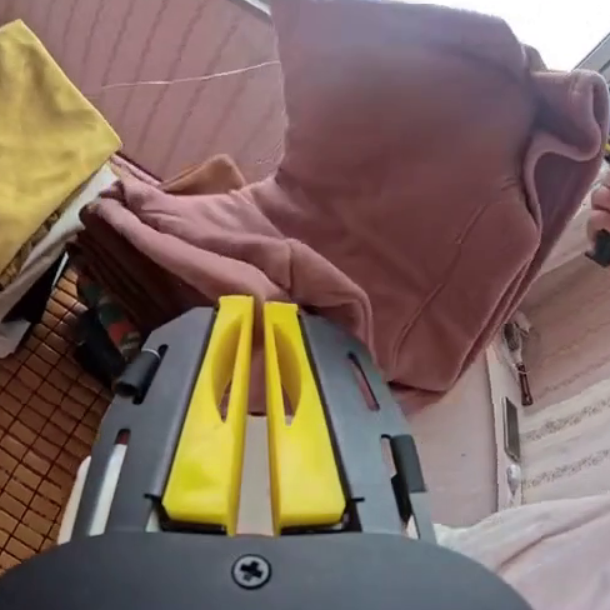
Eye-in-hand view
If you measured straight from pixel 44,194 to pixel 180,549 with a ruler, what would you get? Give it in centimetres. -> 39.6 centimetres
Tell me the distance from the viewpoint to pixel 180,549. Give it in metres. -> 0.047 metres
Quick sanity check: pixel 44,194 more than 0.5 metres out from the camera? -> No
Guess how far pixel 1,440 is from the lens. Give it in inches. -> 13.6 inches
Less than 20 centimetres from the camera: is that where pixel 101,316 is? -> No
